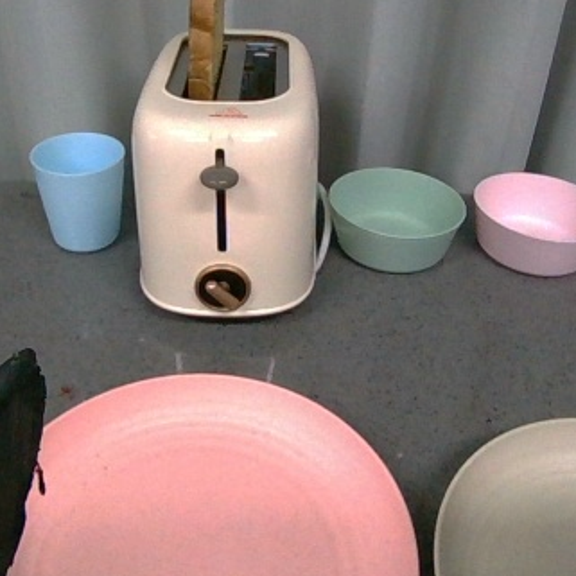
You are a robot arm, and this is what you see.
Operator: State the gripper-frame displacement from the fingertips to the pink plate at x=214, y=510. Answer in a sentence.
Robot: The hand-frame displacement from the fingertips to the pink plate at x=214, y=510 is 1.6 in to the left, 10.8 in down and 7.6 in forward.
